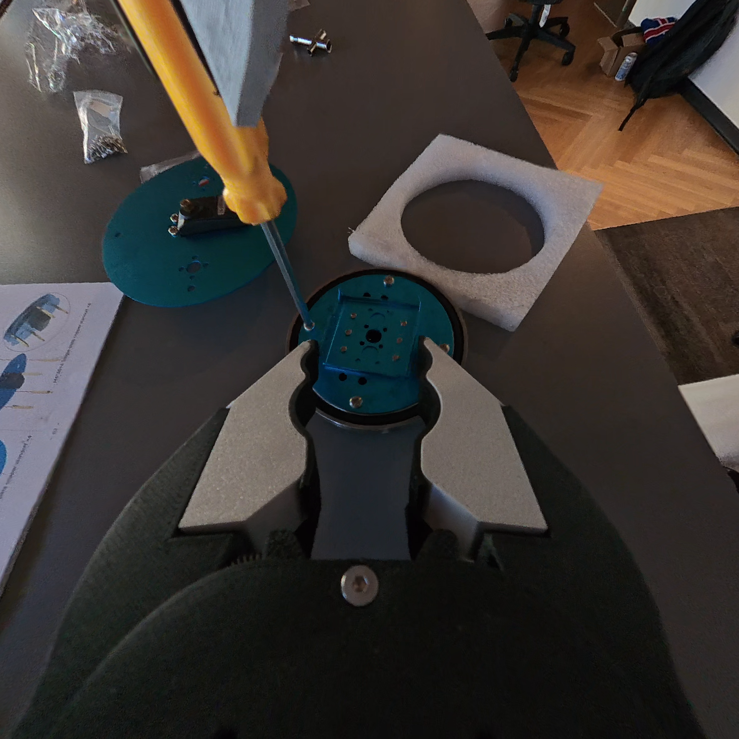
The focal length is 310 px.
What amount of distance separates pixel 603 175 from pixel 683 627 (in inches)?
93.00

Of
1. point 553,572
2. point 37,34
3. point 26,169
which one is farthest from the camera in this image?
point 37,34

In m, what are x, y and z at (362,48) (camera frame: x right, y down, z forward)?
(-0.007, -0.316, 0.305)

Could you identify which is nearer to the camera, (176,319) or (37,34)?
(176,319)

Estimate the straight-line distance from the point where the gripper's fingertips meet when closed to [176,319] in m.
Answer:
0.136

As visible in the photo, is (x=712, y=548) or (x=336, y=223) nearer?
(x=712, y=548)

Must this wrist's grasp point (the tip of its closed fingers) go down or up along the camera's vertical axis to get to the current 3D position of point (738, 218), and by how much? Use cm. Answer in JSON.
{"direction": "up", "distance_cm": 75.5}

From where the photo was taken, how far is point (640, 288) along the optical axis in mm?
1475

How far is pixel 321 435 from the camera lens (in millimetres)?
165

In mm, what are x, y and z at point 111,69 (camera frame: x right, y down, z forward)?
(-277, -322, 333)

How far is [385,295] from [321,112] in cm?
21.7

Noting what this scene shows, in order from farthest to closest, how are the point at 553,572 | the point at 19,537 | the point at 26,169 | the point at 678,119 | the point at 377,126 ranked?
the point at 678,119 > the point at 26,169 > the point at 377,126 > the point at 19,537 > the point at 553,572

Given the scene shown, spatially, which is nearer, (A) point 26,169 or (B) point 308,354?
(B) point 308,354

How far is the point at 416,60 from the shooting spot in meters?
0.290

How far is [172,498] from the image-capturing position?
68 mm

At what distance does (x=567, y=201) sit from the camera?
186mm

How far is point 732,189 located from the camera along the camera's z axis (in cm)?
164.4

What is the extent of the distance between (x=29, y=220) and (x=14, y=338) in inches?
4.64

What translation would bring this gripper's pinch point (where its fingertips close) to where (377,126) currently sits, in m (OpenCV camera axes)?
(0.007, -0.189, 0.106)

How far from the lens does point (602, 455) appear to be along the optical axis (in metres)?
0.148

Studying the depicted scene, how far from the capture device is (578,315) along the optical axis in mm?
176

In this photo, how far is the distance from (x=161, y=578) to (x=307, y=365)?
0.076 m

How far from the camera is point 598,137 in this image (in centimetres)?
187.5

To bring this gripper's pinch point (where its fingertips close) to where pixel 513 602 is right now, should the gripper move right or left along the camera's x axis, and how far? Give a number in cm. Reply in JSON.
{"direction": "right", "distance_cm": 2.3}

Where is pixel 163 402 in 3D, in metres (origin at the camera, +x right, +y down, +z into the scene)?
(-0.120, 0.019, 0.180)

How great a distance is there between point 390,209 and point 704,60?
296.4 cm

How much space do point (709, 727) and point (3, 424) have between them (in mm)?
358
